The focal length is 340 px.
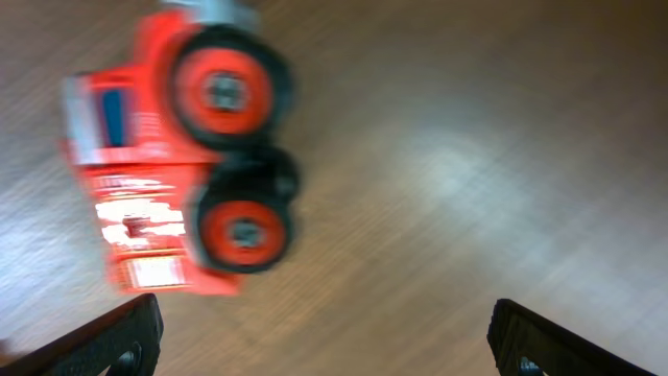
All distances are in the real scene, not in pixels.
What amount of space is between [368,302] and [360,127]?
0.108m

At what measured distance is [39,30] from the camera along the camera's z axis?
126mm

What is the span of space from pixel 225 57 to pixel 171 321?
0.146 metres

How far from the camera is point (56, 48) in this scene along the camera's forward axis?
129 mm

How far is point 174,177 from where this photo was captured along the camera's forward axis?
0.346ft

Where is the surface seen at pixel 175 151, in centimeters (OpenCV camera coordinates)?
(-4.6, -1.0, 10.0)

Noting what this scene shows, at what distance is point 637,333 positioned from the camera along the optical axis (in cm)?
30.9

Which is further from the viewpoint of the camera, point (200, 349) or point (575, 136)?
point (575, 136)

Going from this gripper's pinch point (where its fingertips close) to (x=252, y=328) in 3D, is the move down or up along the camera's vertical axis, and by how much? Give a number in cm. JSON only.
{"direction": "down", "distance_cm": 4.5}

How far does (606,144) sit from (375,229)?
0.173 metres

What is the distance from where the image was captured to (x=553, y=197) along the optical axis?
0.227 metres

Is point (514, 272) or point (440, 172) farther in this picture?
point (514, 272)

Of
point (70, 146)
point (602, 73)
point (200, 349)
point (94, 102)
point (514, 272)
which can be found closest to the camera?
point (94, 102)

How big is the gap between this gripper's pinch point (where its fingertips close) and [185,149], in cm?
6.3

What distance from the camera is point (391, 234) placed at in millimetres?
198

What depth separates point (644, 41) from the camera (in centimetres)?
20.9

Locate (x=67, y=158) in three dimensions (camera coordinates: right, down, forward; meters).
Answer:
(-0.111, -0.012, 0.141)

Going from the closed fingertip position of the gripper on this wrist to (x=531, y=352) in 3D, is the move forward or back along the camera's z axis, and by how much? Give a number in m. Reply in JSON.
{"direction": "back", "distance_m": 0.019}

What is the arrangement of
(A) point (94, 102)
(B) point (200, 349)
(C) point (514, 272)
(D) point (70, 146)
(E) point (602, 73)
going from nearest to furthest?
(A) point (94, 102) < (D) point (70, 146) < (B) point (200, 349) < (E) point (602, 73) < (C) point (514, 272)

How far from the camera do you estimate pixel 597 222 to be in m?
0.248

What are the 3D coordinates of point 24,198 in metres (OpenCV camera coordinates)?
(-0.129, 0.005, 0.141)

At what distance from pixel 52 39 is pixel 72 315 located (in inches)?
4.88

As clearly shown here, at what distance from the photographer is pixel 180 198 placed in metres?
0.108

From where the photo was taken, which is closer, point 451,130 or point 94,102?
point 94,102

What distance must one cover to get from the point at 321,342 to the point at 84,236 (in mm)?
140

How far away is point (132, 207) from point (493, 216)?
200mm

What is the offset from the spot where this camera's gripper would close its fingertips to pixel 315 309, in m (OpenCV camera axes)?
(-0.009, 0.037, 0.104)
